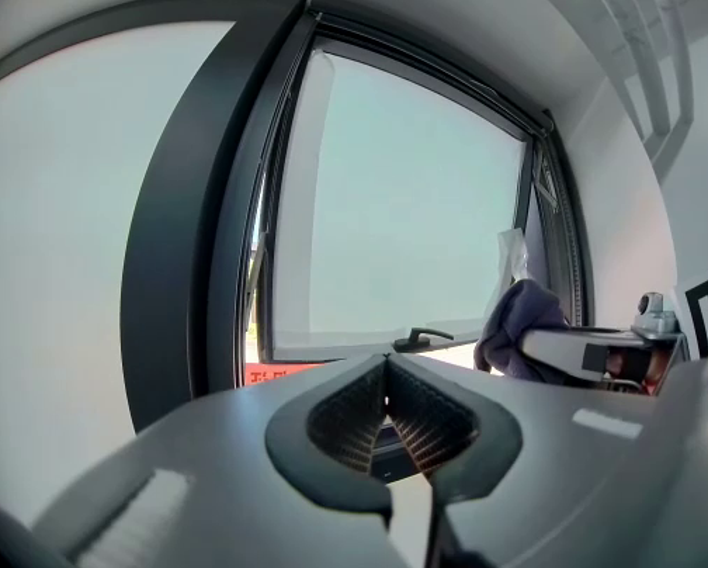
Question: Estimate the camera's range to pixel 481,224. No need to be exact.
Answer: Its depth is about 59 cm.

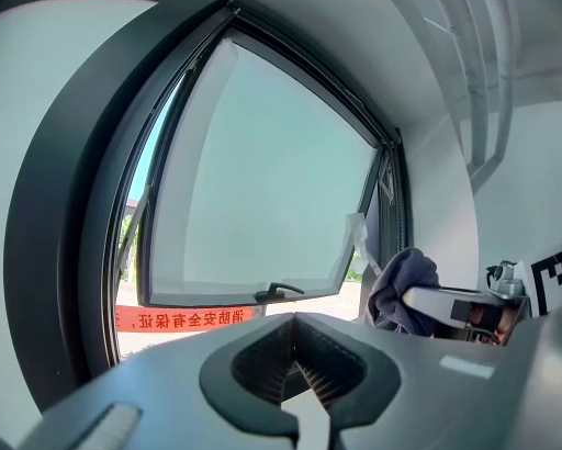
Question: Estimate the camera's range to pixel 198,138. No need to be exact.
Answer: Its depth is about 38 cm.

